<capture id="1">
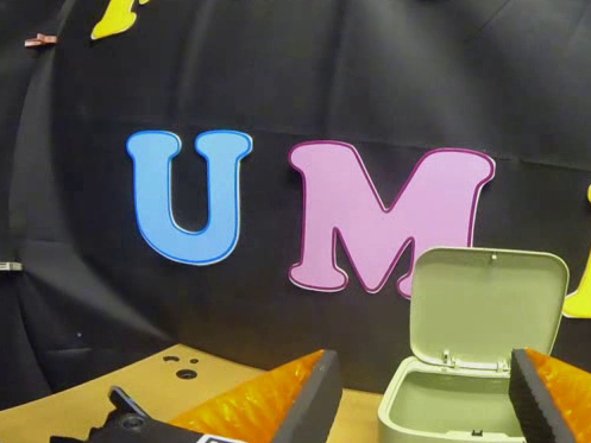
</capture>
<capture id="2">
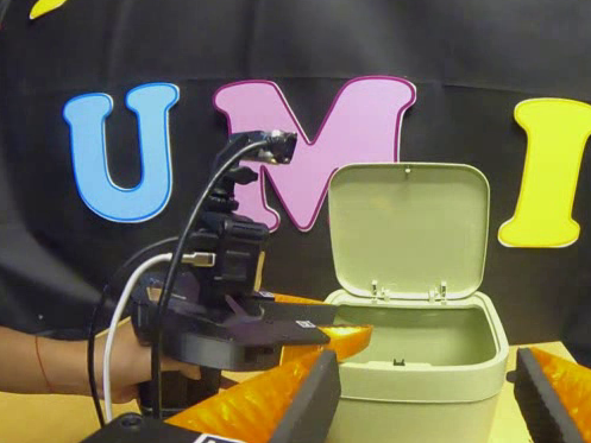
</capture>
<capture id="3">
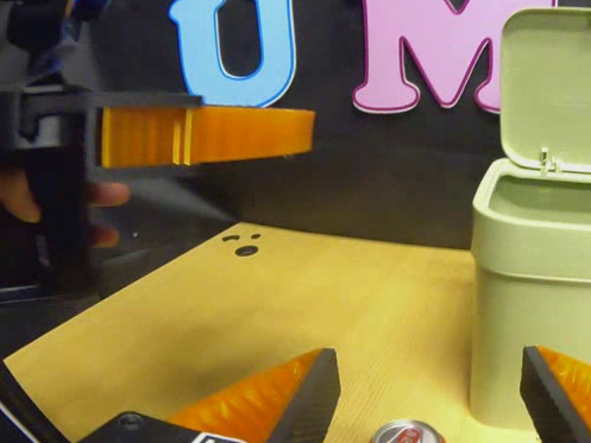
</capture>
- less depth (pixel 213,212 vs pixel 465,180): pixel 465,180
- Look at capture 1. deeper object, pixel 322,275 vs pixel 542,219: pixel 322,275
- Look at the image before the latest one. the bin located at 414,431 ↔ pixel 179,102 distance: 67 centimetres
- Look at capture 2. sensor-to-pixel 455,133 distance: 54 centimetres
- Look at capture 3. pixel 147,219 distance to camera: 98 centimetres
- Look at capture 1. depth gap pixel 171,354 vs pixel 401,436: 67 centimetres
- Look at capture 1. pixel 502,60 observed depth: 50 centimetres
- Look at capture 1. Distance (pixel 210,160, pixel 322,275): 33 centimetres
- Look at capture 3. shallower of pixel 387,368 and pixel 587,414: pixel 587,414
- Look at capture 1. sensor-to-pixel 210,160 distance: 73 centimetres
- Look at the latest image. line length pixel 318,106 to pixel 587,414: 65 centimetres
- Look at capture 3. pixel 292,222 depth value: 87 centimetres
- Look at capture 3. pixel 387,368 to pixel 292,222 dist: 49 centimetres
